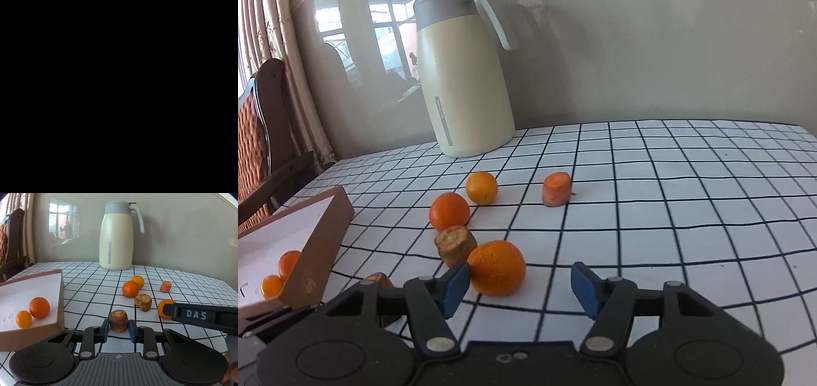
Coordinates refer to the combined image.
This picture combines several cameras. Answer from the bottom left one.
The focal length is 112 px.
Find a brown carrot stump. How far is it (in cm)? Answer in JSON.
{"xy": [118, 321], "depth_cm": 13.8}
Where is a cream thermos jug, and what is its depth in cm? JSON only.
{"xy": [117, 237], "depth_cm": 34.8}
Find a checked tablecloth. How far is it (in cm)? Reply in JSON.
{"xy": [92, 297], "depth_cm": 24.9}
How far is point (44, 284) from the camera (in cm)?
26.1
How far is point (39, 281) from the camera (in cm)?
25.1
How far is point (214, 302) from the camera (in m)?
0.250
